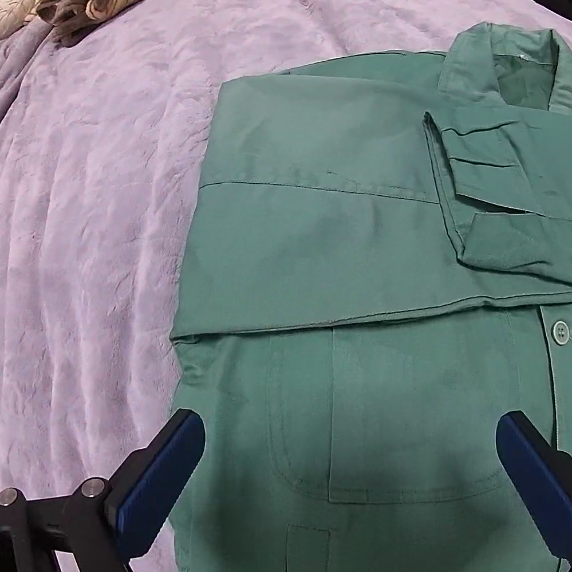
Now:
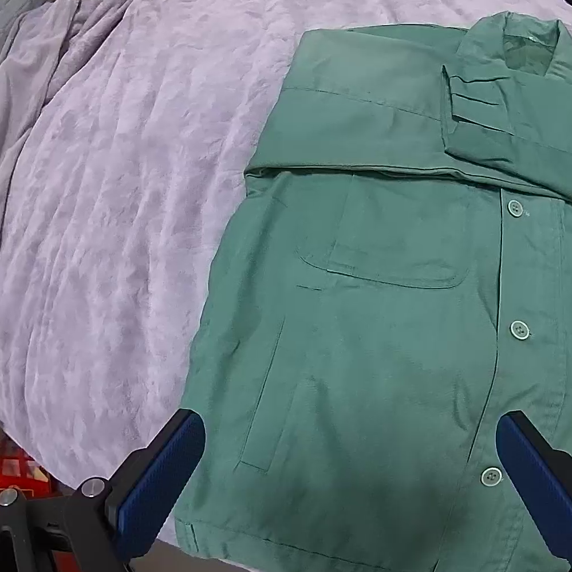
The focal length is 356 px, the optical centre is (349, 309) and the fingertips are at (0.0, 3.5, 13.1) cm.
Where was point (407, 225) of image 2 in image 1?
[429, 401]
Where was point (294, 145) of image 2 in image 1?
[236, 294]
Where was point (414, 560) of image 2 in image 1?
out of view
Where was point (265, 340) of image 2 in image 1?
out of view
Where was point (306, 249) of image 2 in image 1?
[291, 468]
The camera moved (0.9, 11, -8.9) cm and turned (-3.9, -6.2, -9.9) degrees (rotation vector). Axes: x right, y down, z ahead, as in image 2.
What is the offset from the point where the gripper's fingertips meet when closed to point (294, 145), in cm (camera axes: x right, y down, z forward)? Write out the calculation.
Same point in image 1: (236, 294)
Lens distortion: too large to triangulate
Estimated depth ≈ 28.5 cm
Right of the camera ≈ -4.9 cm
Down from the camera ≈ -14.4 cm
Offset = (right, down, depth) − fingertips = (-4.9, -14.4, 28.5) − (0.0, 3.5, 13.1) = (-4.9, -17.9, 15.4) cm
Between the fingers? no
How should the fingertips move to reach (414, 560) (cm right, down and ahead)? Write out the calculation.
Same point in image 1: out of view, so can't triangulate
Estimated depth ≈ 20.2 cm
Right of the camera ≈ 4.6 cm
Down from the camera ≈ 17.7 cm
Offset = (right, down, depth) − fingertips = (4.6, 17.7, 20.2) − (0.0, 3.5, 13.1) = (4.6, 14.2, 7.1) cm
Between the fingers? no
